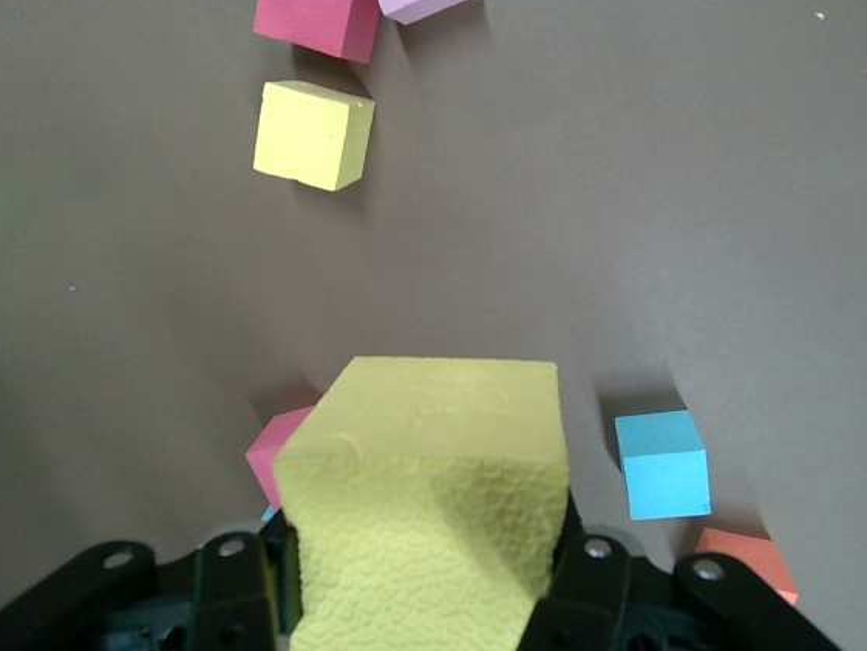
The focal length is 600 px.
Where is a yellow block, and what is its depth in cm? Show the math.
Position in the image: (421, 480)
Opposite edges: (283, 504), (564, 504)
Span in the image = 564 - 283 = 281 px
True span: about 5.8 cm
Distance from the camera = focal length * true span / span in the image = 600 * 5.8 / 281 = 12.4 cm
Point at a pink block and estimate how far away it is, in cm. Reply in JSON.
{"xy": [319, 2], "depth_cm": 37.0}
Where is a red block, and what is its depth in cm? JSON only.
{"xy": [758, 551], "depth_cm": 50.9}
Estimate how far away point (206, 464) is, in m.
0.57
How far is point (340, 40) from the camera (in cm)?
37.6
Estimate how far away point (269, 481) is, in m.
0.49
